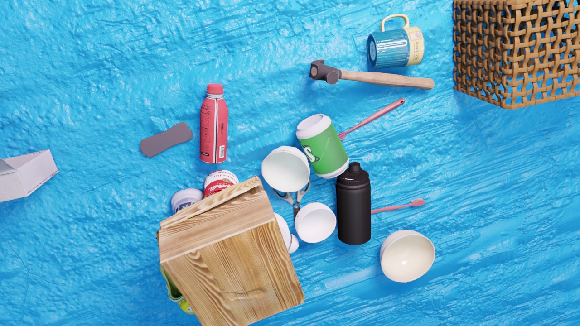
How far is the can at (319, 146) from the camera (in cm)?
98.2
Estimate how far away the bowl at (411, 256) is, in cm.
113.7
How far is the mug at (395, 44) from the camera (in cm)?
92.2
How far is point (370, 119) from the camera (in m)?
1.004
